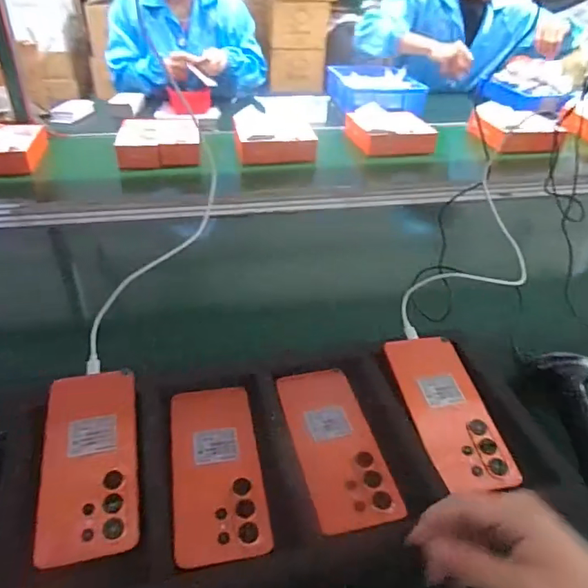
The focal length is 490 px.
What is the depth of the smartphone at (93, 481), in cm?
42.5
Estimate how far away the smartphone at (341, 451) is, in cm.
45.6
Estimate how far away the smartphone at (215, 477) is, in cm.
43.6
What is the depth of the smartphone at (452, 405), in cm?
48.2
